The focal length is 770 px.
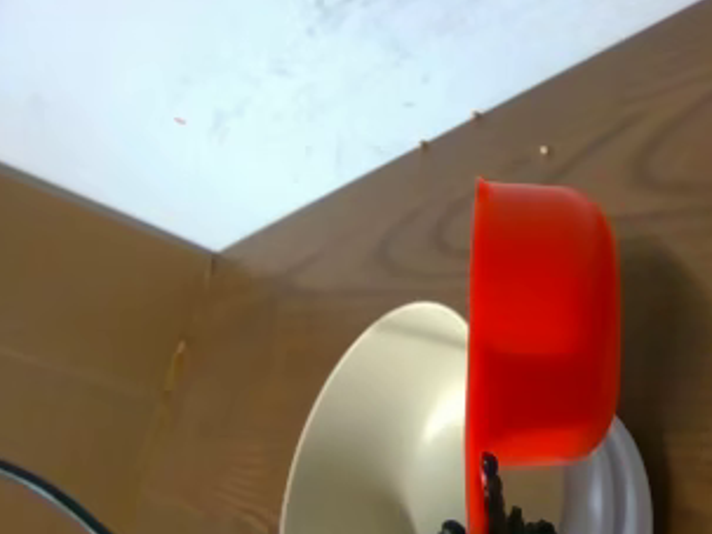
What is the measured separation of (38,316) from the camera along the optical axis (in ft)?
3.380

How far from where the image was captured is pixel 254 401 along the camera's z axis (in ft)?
2.608

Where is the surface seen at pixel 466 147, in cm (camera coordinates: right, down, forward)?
(9.1, -9.6, 61.5)

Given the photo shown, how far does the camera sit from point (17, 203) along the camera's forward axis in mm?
1036

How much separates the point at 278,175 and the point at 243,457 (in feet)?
0.965

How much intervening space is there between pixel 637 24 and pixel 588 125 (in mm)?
69

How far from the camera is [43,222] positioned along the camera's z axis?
104.5 centimetres

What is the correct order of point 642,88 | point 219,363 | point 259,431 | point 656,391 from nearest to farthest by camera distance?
point 656,391 < point 642,88 < point 259,431 < point 219,363

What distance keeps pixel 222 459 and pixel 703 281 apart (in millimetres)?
584

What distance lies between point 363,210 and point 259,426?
0.234m

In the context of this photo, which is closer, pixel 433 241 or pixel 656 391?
pixel 656 391

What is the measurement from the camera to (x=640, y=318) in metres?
0.376

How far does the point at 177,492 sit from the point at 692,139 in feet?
2.326

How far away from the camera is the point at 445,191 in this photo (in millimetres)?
617

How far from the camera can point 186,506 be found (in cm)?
85.3

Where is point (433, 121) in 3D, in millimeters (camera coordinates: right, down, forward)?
(67, -122, 647)

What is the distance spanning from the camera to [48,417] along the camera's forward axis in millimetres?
1013

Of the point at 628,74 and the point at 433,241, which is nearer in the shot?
the point at 628,74

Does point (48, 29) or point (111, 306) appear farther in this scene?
point (111, 306)

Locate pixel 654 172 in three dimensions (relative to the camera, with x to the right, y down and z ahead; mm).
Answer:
(166, -53, 410)

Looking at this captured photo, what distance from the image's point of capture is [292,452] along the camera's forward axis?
2.213 feet

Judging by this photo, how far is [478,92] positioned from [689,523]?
1.235ft

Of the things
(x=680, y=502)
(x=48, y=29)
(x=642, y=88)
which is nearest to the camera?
(x=680, y=502)
